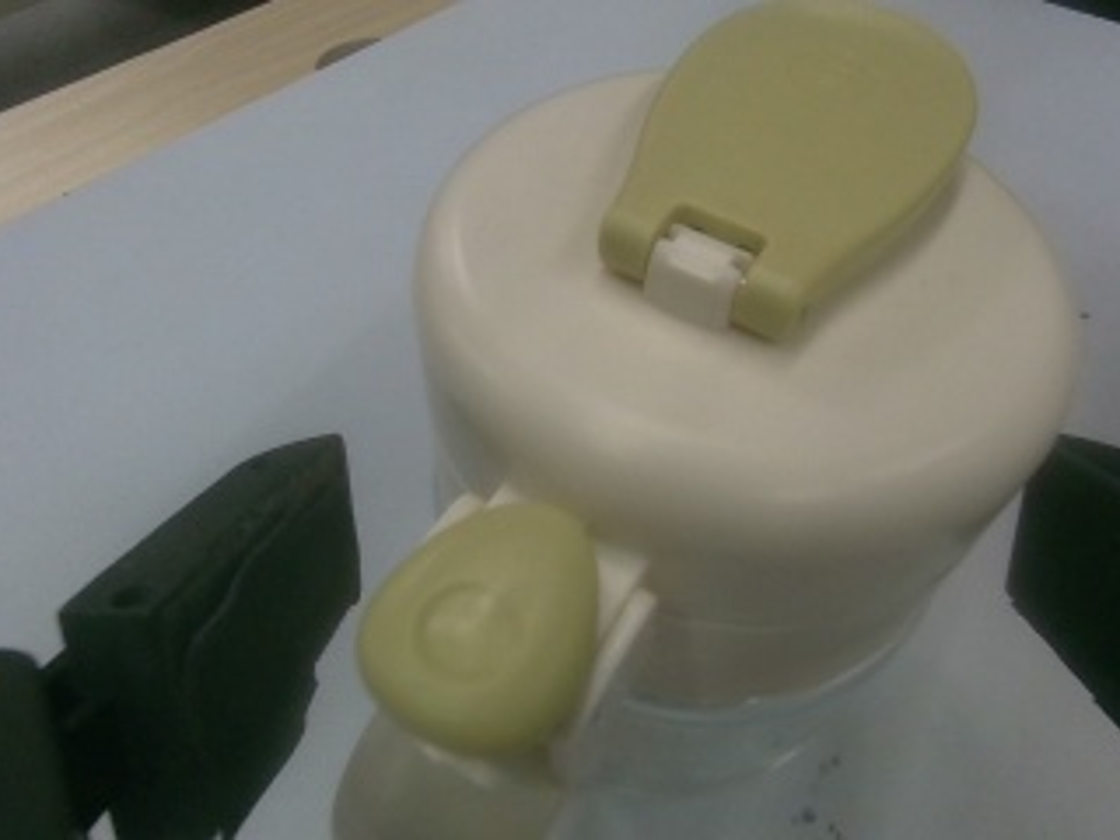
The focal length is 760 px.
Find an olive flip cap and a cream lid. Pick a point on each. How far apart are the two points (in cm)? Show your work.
Olive flip cap: at (813, 145), depth ≈ 8.3 cm
Cream lid: at (743, 400), depth ≈ 7.3 cm
Difference across the image ≈ 3.0 cm
Depth difference = 8.3 − 7.3 = 1.0 cm
Distance = √(difference across the image² + depth difference²) = √(3.0² + 1.0²) = 3.2 cm
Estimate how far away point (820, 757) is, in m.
0.164
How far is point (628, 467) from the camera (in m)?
0.070
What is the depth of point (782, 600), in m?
0.077
